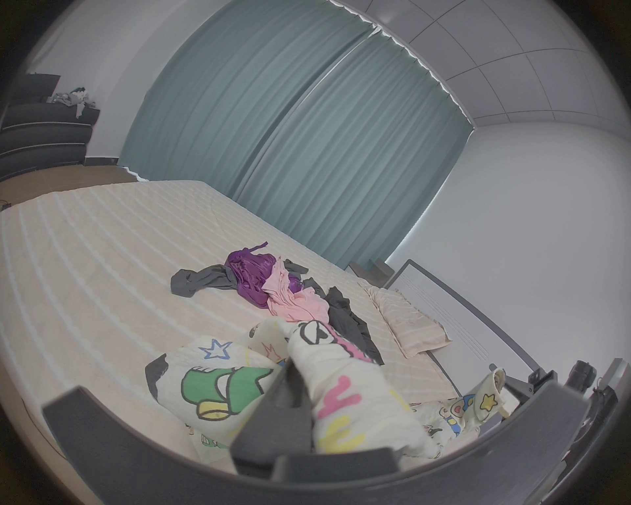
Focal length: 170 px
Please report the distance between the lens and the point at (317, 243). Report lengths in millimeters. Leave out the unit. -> 1746
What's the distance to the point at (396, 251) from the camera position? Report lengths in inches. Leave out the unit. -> 72.7
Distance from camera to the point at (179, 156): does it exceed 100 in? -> nope
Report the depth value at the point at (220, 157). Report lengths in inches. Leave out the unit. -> 52.4
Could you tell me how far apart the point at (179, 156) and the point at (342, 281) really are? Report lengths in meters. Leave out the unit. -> 1.915
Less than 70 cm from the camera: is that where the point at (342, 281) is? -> nope
